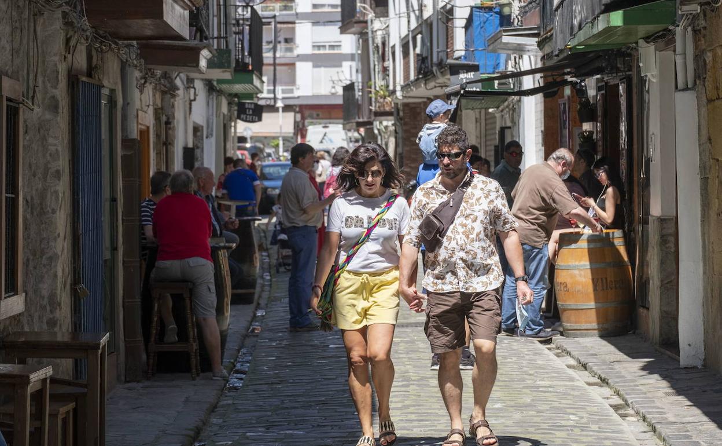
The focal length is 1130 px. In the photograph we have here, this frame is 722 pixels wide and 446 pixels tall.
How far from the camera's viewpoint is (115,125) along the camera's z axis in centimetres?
914

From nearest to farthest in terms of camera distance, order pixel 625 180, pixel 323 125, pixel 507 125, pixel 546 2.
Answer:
pixel 625 180 < pixel 546 2 < pixel 507 125 < pixel 323 125

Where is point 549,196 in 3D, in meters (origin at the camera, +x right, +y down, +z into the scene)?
(1.74, -0.25, 10.48)

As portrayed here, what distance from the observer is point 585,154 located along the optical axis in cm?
1220

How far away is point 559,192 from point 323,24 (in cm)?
6501

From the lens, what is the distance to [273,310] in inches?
543

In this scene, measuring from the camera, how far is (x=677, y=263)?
971cm

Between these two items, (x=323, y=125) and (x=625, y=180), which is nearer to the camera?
(x=625, y=180)

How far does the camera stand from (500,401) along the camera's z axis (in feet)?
26.3

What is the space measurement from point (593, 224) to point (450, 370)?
13.9 feet

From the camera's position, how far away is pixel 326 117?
247 ft

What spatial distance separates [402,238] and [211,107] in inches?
807

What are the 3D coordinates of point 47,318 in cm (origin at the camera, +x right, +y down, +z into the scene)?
(-196, 60, 709)

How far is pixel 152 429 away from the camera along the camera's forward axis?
7277mm

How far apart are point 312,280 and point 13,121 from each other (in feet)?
19.1

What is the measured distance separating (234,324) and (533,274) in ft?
11.4

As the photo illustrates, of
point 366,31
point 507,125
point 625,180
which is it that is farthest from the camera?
point 366,31

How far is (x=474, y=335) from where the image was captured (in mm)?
6469

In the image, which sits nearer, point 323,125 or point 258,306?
point 258,306

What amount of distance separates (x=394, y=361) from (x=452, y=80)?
11.9 meters

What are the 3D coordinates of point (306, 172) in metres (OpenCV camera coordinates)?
(-0.55, -0.52, 11.59)

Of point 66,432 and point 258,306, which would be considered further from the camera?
point 258,306

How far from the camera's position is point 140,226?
898cm
